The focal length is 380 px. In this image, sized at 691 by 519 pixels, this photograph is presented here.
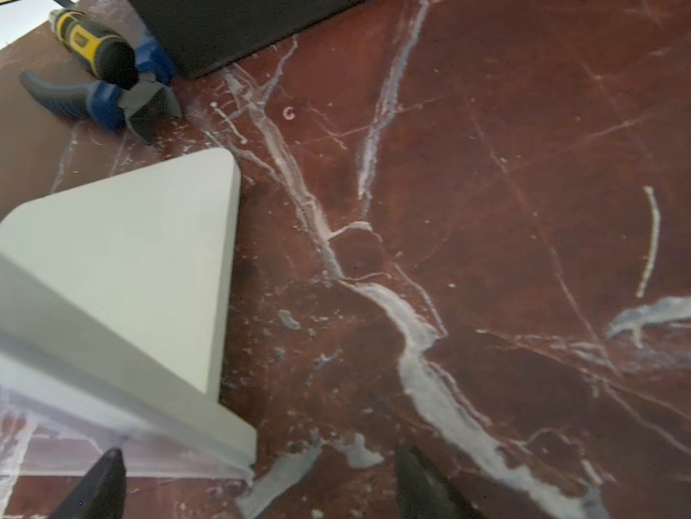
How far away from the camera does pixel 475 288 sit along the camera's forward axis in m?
0.138

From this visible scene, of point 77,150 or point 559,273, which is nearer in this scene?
point 559,273

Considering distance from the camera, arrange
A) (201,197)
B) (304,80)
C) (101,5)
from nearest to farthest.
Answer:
(201,197) → (304,80) → (101,5)

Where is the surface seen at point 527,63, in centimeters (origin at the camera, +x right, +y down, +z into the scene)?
(6.8, -7.2, 16.6)

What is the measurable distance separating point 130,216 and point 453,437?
0.154 m

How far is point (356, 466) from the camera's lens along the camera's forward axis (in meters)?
0.123

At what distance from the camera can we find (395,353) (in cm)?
13.4

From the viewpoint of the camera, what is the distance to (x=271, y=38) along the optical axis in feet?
0.621

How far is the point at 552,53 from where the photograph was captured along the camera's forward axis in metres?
0.166

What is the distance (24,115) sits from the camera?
0.739 feet

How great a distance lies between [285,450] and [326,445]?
0.56 inches

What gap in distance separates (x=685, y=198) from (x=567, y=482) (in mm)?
86

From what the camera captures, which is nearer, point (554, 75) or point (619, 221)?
point (619, 221)

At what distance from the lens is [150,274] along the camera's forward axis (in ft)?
0.482

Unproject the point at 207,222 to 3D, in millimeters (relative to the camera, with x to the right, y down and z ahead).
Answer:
(-59, -15, 152)

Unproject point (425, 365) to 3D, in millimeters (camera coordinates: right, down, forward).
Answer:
(24, 31, 132)

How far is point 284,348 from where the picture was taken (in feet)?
0.457

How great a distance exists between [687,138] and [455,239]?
7.3 centimetres

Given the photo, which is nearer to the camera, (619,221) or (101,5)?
(619,221)

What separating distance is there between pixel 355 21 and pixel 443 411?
16.9cm

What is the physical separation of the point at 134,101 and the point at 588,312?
20.7cm

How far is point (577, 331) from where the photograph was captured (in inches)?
5.11

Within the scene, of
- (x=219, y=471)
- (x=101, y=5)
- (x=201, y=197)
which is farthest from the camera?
(x=101, y=5)
